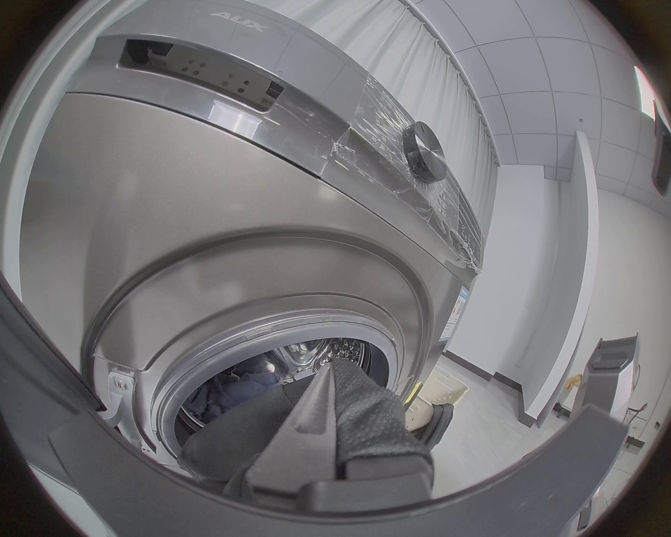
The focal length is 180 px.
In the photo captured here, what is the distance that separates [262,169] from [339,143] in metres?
0.053

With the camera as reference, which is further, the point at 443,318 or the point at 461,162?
the point at 461,162

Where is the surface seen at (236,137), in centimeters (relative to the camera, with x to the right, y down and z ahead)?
(-5.3, -7.0, 7.8)

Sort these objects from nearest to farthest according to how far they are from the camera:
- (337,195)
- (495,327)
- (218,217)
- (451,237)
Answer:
(218,217), (337,195), (451,237), (495,327)

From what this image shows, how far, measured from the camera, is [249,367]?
477 mm

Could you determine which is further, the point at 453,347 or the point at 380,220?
the point at 453,347

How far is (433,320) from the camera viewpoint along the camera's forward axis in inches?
10.07

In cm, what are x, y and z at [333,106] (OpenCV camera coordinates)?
(0.0, -10.2, 9.1)

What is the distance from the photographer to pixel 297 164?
0.098 metres

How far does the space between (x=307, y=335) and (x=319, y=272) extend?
0.167 ft

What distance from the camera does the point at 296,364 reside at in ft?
1.720

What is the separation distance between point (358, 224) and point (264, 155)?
3.13 inches

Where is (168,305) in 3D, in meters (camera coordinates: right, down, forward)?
(-0.105, 0.024, 0.090)

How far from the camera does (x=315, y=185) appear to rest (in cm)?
10.9

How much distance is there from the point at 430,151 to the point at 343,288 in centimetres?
14.9

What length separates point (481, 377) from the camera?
161.0 centimetres

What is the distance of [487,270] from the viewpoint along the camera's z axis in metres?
1.921

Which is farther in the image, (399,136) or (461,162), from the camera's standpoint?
(461,162)

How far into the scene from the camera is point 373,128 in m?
0.112

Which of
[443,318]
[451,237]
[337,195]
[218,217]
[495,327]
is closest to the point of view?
[218,217]

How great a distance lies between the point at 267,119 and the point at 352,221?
8.6cm

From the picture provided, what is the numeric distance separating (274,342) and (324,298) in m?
0.053

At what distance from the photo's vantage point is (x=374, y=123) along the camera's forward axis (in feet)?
0.369
